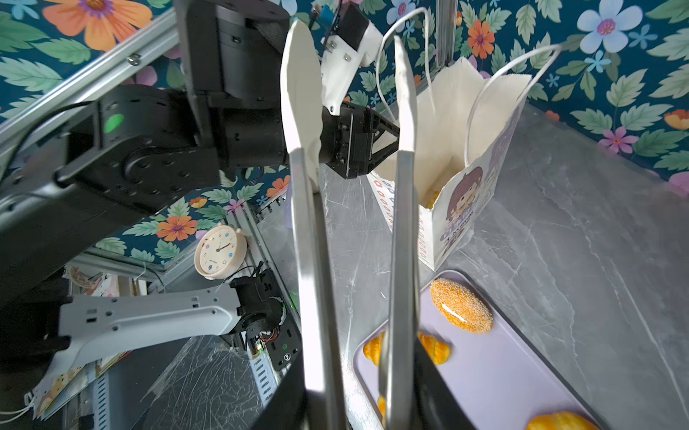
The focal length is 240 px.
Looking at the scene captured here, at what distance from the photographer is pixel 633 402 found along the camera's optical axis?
1.149 ft

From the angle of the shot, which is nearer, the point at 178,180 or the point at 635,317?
the point at 178,180

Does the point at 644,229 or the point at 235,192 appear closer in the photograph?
the point at 644,229

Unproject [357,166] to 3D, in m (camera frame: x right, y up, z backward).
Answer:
(-0.003, 0.039, -0.247)

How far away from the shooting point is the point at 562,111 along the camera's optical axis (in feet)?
1.825

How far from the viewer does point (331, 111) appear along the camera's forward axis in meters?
0.246

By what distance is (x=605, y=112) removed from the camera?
486mm

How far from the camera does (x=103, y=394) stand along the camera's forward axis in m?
0.563

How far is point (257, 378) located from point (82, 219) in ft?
1.520

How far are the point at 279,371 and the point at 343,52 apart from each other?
1.764 ft

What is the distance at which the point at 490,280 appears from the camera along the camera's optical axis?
18.16 inches

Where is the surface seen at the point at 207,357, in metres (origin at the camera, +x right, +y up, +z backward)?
(-0.340, -0.312, -0.536)

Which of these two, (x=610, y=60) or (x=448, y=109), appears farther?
(x=610, y=60)

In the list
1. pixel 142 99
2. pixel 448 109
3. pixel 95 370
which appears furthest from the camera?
pixel 95 370

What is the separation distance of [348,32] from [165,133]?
0.174 meters

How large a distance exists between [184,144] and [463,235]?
0.482 m

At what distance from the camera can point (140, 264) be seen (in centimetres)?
62.4

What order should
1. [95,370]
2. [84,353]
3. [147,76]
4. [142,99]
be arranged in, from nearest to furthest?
[142,99] → [84,353] → [147,76] → [95,370]

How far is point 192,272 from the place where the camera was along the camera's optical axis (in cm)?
64.1

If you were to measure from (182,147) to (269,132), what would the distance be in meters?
0.066

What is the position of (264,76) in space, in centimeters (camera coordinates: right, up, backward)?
(-7.0, 9.0, -17.6)

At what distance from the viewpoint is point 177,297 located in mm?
337

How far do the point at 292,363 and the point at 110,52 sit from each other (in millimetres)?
516
